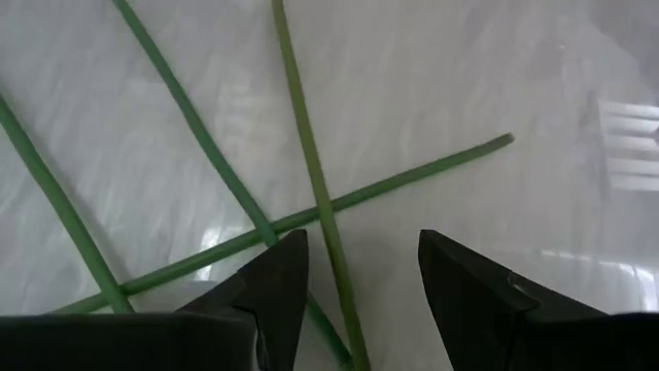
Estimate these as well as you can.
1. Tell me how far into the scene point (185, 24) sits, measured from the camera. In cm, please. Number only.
13.2
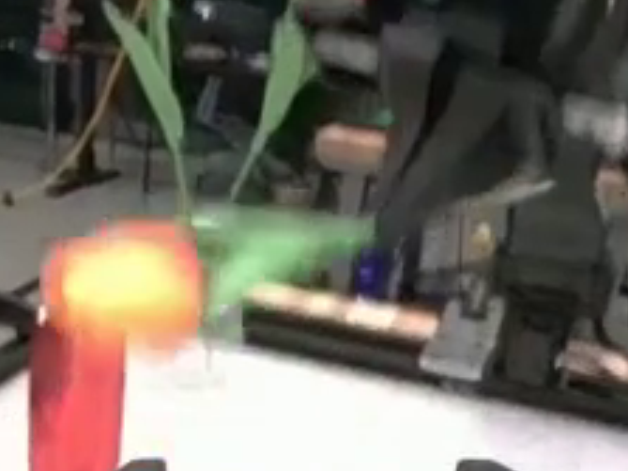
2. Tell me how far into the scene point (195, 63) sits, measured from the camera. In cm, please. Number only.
493.6
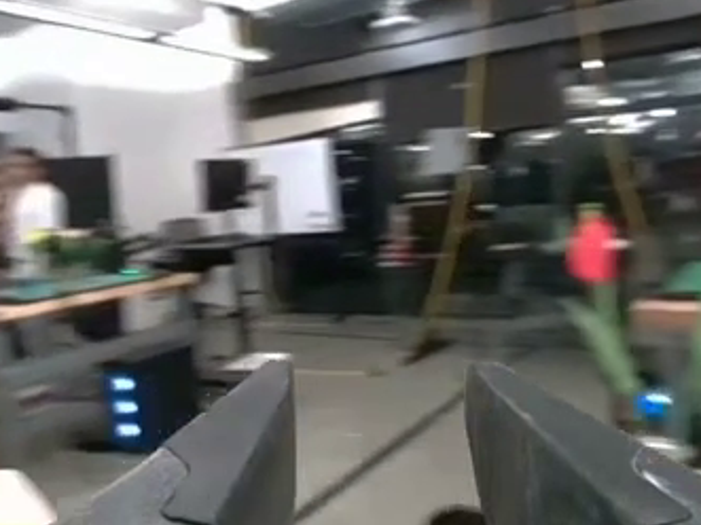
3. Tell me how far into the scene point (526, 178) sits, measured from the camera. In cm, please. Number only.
497.3
